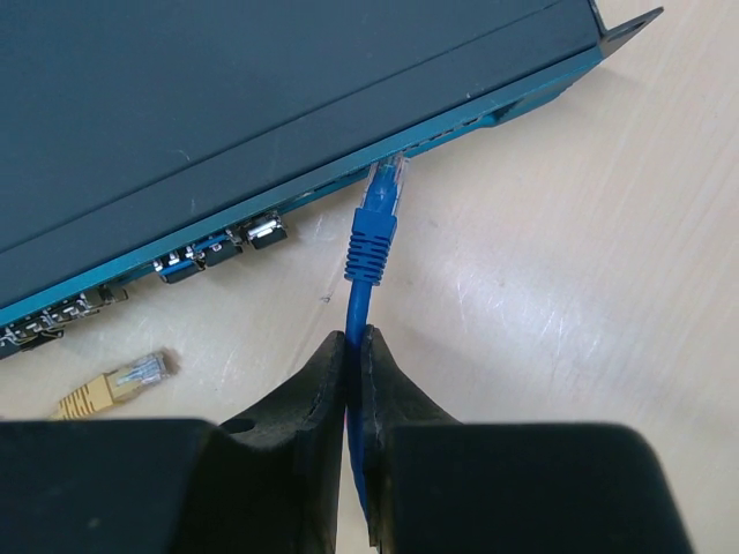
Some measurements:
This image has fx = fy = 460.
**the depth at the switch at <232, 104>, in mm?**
138

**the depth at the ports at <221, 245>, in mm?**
152

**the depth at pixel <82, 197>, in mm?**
140

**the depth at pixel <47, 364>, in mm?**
186

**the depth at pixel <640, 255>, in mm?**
185

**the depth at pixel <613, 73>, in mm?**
180

